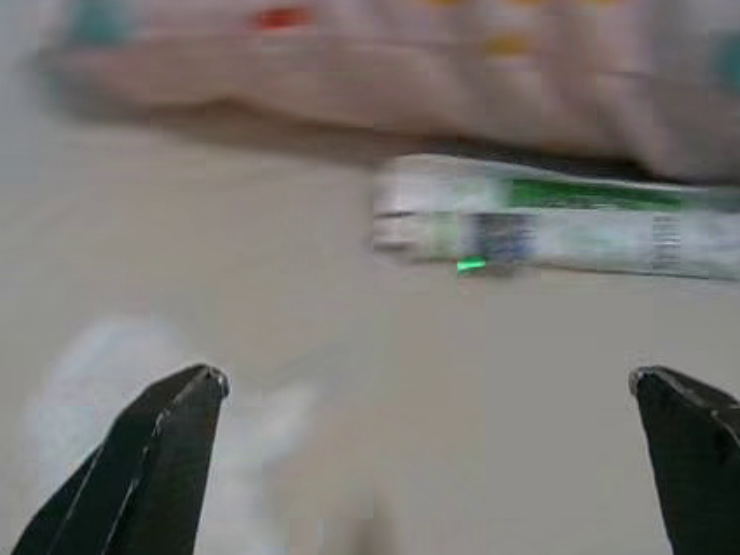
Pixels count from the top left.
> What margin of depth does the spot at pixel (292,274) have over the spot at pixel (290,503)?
about 4.2 cm
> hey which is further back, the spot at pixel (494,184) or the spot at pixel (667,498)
the spot at pixel (494,184)
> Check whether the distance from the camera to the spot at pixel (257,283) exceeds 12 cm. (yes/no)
yes
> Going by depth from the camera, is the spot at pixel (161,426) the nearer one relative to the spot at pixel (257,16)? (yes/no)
yes
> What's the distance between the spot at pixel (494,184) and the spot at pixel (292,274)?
about 9.0 cm
